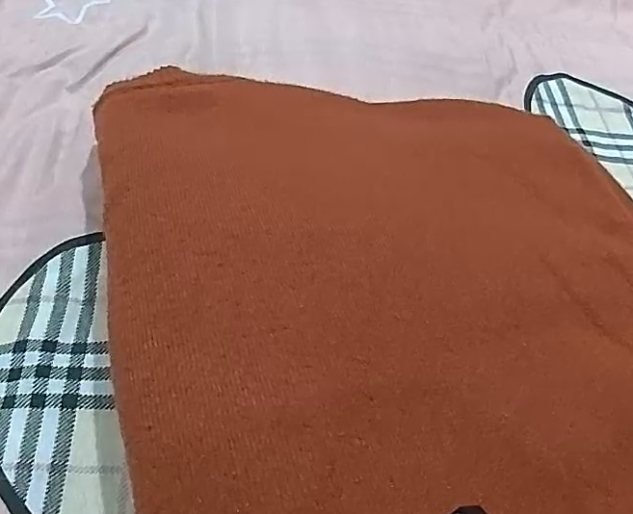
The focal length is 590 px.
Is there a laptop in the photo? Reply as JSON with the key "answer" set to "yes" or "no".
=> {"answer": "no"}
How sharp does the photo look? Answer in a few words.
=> Slightly soft, low detail
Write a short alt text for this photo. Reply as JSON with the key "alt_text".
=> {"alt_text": "A folded rust-orange fabric lying over checked material with dark edging, on a pale pink sheet"}
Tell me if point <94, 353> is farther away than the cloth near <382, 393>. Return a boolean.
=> True
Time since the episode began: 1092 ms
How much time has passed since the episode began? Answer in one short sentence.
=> 1092 ms have passed since the episode began.
